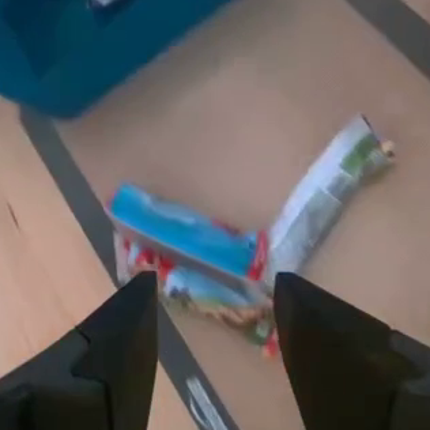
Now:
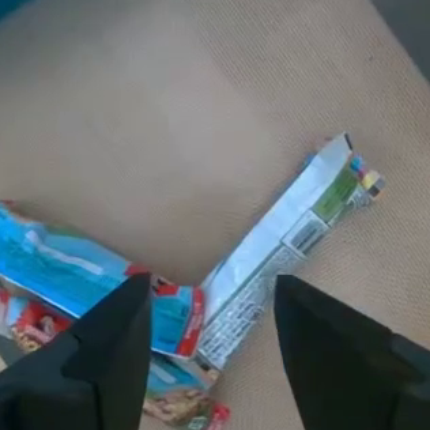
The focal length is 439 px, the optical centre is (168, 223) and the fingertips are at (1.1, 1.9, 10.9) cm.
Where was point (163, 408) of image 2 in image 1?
[237, 316]
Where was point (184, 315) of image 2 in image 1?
[252, 248]
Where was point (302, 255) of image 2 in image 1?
[336, 200]
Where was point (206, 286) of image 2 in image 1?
[266, 229]
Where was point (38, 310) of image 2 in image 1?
[150, 252]
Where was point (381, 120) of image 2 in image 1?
[396, 109]
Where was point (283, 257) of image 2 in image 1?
[321, 201]
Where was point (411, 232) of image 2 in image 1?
[426, 183]
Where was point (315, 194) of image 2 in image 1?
[342, 154]
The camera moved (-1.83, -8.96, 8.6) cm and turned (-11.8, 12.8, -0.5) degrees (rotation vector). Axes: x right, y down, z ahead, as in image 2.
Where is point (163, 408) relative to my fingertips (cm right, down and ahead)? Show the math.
Same point in image 1: (237, 316)
Lens distortion: small
Without the rotation = (237, 316) rotated by (11.8, -12.8, 0.5) degrees = (137, 224)
Parallax in y = 224 - 408 = -184 px
Pixels from centre = 224 - 223 = 1 px
Depth = (focal length * move down - pixels from centre * move ahead) / parallax = (439 * (-8.96) - 1 * 8.6) / (-184) = (-3933.44 - 8.6) / (-184) = -3942.04 / (-184) = 21.4 cm
Right of the camera = (x - centre x) * depth / focal length = (163 - 168) * 21.4 / 439 = -0.2 cm
Down from the camera = (y - centre y) * depth / focal length = (408 - 223) * 21.4 / 439 = 9.0 cm
From the fingertips = (right, down, depth) - fingertips = (-0.2, 9.0, 21.4) - (1.1, 1.9, 10.9) = (-1.3, 7.1, 10.5) cm
Between the fingers? no
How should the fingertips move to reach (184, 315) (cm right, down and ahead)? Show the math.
Same point in image 1: (252, 248)
Lens distortion: small
Without the rotation = (252, 248) rotated by (11.8, -12.8, 0.5) degrees = (153, 157)
Parallax in y = 157 - 315 = -158 px
Pixels from centre = 157 - 223 = -66 px
Depth = (focal length * move down - pixels from centre * move ahead) / parallax = (439 * (-8.96) - (-66) * 8.6) / (-158) = (-3933.44 - (-567.6)) / (-158) = -3365.84 / (-158) = 21.3 cm
Right of the camera = (x - centre x) * depth / focal length = (184 - 168) * 21.3 / 439 = 0.8 cm
Down from the camera = (y - centre y) * depth / focal length = (315 - 223) * 21.3 / 439 = 4.5 cm
From the fingertips = (right, down, depth) - fingertips = (0.8, 4.5, 21.3) - (1.1, 1.9, 10.9) = (-0.3, 2.6, 10.4) cm
Between the fingers? no
